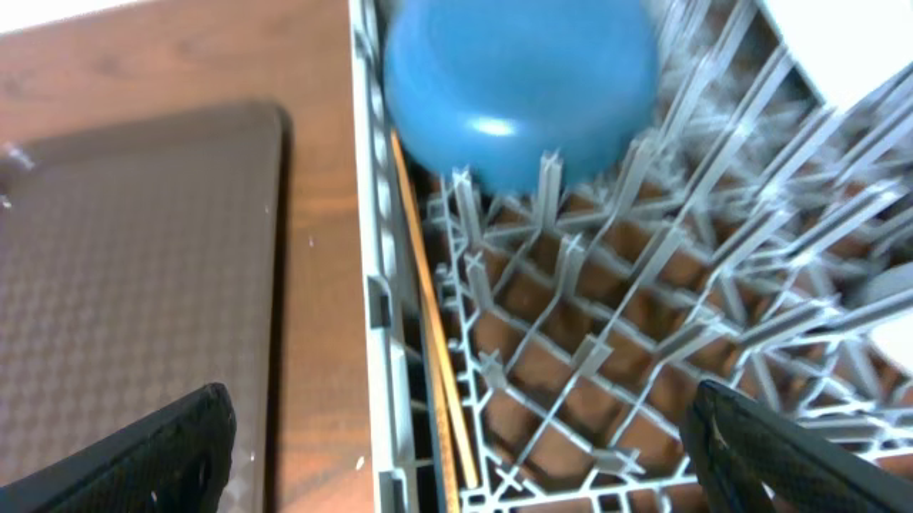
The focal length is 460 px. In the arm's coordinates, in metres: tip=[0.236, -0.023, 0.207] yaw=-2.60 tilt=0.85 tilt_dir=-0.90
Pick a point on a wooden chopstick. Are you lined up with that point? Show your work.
Wooden chopstick: pixel (438, 355)
Going straight down, the gripper lands at: (504, 446)
Offset right in the image ≈ -0.039 m
Offset up in the image ≈ 0.054 m
Image right, in the arm's axes = (cos(yaw), sin(yaw)) = (cos(-2.60), sin(-2.60)) = (-0.857, -0.516)
Image up, in the arm's axes = (-sin(yaw), cos(yaw)) = (0.516, -0.857)
Move = offset right × image right + offset up × image up = -0.039 × (-0.857, -0.516) + 0.054 × (0.516, -0.857) = (0.061, -0.026) m
New position = tip + move = (0.236, -0.023) + (0.061, -0.026) = (0.297, -0.049) m
Distance to move = √(0.061² + (-0.026)²) = 0.066 m
Lined up (within 0.02 m)? 0.066 ≥ 0.02, so no
